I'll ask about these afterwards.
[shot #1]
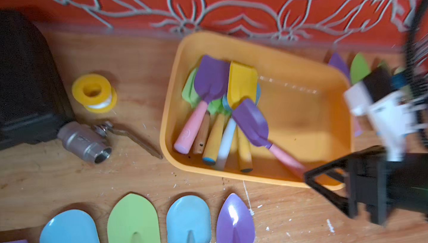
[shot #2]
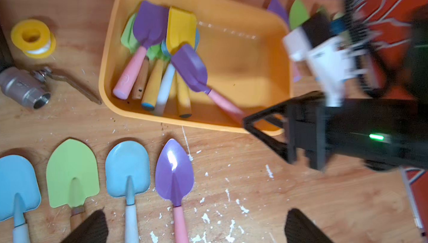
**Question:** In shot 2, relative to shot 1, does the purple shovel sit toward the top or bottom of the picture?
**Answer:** top

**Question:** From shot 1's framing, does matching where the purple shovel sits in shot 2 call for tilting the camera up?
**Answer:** no

